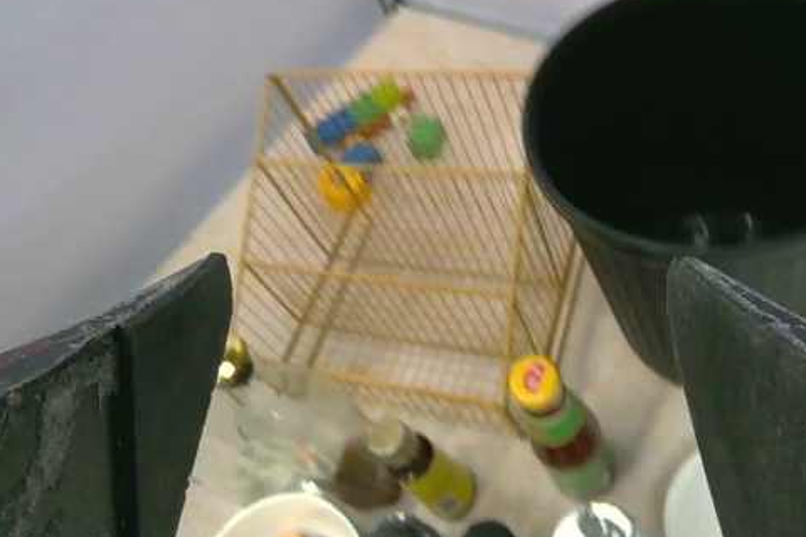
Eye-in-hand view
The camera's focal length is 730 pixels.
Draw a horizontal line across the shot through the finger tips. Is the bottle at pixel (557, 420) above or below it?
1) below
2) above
1

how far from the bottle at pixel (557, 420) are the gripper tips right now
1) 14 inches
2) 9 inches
1

